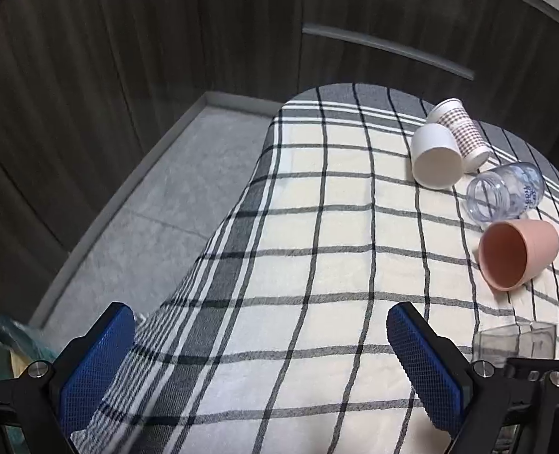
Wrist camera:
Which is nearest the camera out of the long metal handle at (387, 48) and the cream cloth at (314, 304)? the cream cloth
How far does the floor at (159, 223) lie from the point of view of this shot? roughly 89.7 cm
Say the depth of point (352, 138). roughly 40.8 cm
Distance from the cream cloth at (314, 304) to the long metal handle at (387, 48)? roughly 91.4 cm
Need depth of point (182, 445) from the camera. roughly 16.6 cm
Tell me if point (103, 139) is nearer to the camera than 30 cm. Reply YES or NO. NO
